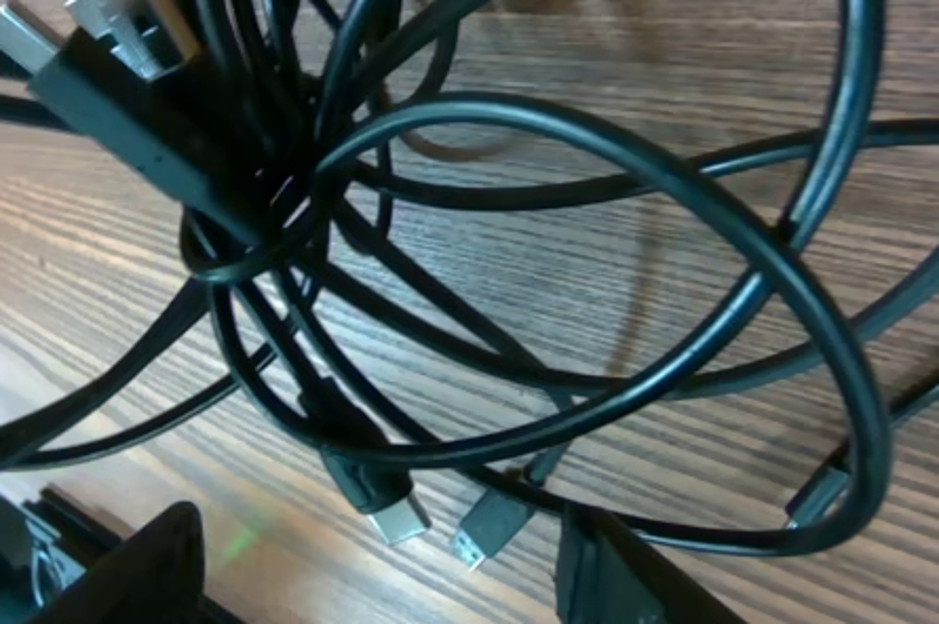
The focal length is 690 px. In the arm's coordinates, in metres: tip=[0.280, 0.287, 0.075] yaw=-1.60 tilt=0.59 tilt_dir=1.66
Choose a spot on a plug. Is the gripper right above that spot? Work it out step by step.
Plug: at (326, 401)
Going straight down, the gripper lands at: (601, 290)
Offset right in the picture ≈ -0.016 m
Offset up in the picture ≈ 0.012 m (measured parallel to the ground, though from here the point appears below the landing spot)
Picture right, in the arm's axes = (cos(yaw), sin(yaw)) = (cos(-1.60), sin(-1.60)) = (-0.029, -1.000)
Picture up, in the arm's axes = (-sin(yaw), cos(yaw)) = (1.000, -0.029)
Move = offset right × picture right + offset up × picture up = -0.016 × (-0.029, -1.000) + 0.012 × (1.000, -0.029) = (0.012, 0.016) m
Target = tip + move = (0.280, 0.287) + (0.012, 0.016) = (0.292, 0.303) m
Length of the move = √(0.012² + 0.016²) = 0.02000 m
Lined up (within 0.02 m)? 0.02000 ≥ 0.02, so no
